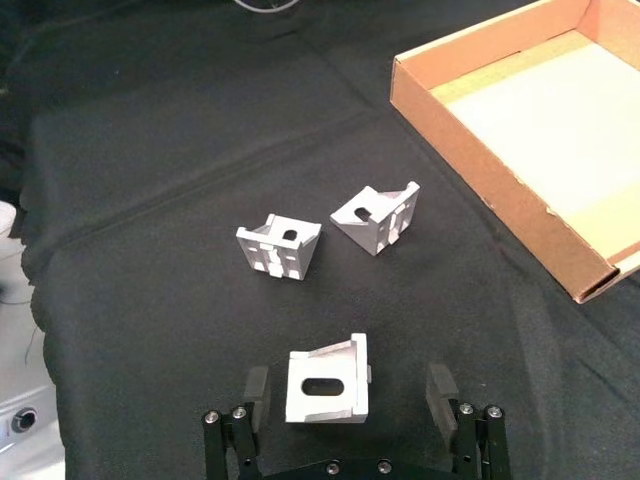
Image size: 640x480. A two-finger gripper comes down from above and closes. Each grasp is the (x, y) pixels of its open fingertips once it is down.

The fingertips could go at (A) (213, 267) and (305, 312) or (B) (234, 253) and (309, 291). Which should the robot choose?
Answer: B

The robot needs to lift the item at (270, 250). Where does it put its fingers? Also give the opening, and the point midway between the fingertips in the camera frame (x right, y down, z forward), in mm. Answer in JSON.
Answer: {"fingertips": [[217, 236], [344, 278]], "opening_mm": 83, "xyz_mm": [-24, 9, 236]}

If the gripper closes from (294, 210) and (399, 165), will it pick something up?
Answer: No

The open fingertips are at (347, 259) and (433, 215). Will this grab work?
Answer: Yes

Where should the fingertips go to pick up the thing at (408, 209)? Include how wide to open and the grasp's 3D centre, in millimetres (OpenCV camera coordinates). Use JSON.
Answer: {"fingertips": [[338, 244], [402, 189]], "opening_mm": 58, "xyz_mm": [33, -16, 248]}

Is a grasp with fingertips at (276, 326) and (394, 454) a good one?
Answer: Yes

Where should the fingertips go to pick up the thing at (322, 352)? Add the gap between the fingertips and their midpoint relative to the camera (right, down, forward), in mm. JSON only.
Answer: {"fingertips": [[269, 381], [384, 382]], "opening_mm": 59, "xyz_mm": [4, 73, 203]}

